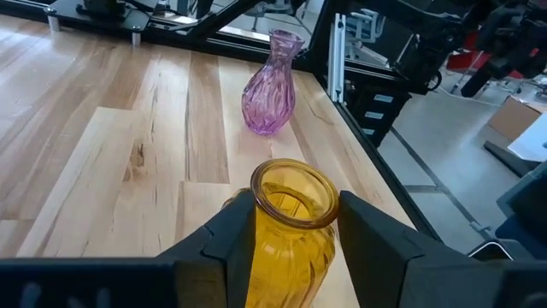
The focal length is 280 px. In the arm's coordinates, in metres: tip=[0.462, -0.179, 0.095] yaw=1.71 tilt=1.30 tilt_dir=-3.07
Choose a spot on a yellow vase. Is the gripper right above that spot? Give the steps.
Yellow vase: pixel (291, 224)
Going straight down, the gripper lands at: (296, 214)
Gap right in the image ≈ -0.006 m
Gap up in the image ≈ -0.013 m
Image right, in the arm's axes = (cos(yaw), sin(yaw)) = (cos(1.71), sin(1.71)) = (-0.139, 0.990)
Image up, in the arm's axes = (-sin(yaw), cos(yaw)) = (-0.990, -0.139)
Move = gap right * image right + gap up * image up = -0.006 * (-0.139, 0.990) + (-0.013) * (-0.990, -0.139) = (0.014, -0.004) m
New position = tip + move = (0.462, -0.179) + (0.014, -0.004) = (0.476, -0.183) m
Distance to move = sqrt(0.014^2 + (-0.004)^2) = 0.015 m
Lined up (within 0.02 m)? 0.015 < 0.02, so yes
